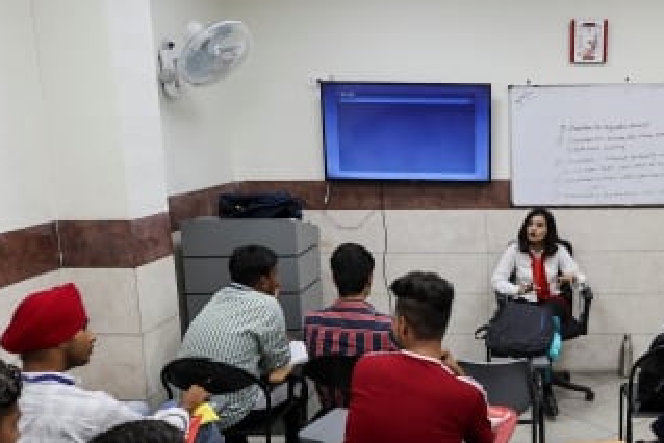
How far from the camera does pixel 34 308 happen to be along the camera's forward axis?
2.45 m

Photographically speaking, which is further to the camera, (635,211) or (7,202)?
(635,211)

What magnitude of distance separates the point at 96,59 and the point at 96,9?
21cm

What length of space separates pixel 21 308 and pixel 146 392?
127 centimetres

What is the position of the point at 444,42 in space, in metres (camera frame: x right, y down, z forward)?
(0.81, -1.24, 4.82)

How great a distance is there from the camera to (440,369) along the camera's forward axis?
2.08 m

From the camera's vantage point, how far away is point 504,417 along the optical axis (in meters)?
2.56

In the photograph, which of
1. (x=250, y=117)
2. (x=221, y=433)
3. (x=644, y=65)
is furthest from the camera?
(x=250, y=117)

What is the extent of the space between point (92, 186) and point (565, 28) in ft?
9.98

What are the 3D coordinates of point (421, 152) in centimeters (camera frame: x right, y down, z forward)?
(67, -48, 490)

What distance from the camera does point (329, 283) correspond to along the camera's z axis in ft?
16.9

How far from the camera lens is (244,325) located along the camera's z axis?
10.1 ft

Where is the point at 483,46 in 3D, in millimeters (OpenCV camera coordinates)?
(1077, -1211, 4738)

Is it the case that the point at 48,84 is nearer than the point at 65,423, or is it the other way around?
the point at 65,423

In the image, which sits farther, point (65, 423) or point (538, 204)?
point (538, 204)

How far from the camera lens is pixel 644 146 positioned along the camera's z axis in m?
4.46

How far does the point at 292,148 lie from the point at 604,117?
7.33 feet

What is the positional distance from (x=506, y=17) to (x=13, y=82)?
2.90 meters

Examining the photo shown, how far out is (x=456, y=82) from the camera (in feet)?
15.8

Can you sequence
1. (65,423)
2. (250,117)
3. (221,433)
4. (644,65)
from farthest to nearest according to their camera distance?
(250,117) > (644,65) > (221,433) > (65,423)

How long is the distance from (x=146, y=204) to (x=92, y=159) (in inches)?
12.0

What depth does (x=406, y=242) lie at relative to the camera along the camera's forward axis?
5.02 metres

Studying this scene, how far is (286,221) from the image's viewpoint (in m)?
4.32
